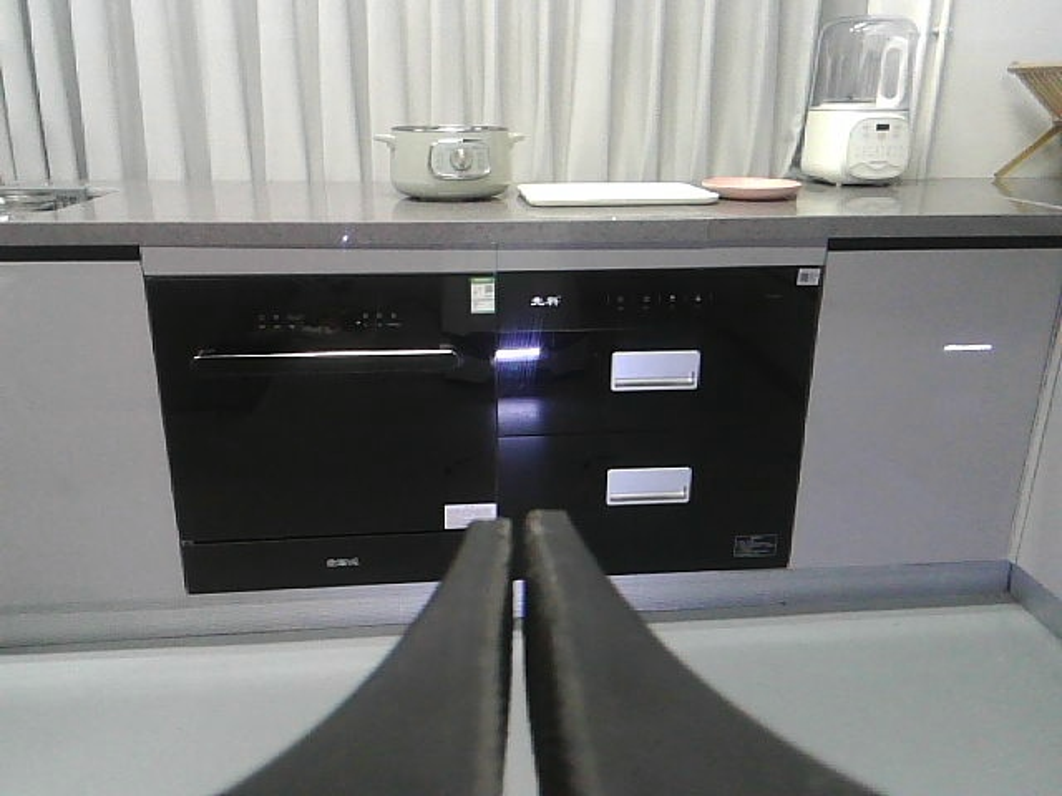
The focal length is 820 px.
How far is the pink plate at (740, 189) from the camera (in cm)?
159.5
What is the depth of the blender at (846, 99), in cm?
180.7
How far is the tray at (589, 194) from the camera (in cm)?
162.8
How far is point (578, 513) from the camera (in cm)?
161.1
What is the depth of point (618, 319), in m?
1.487
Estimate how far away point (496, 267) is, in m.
1.435
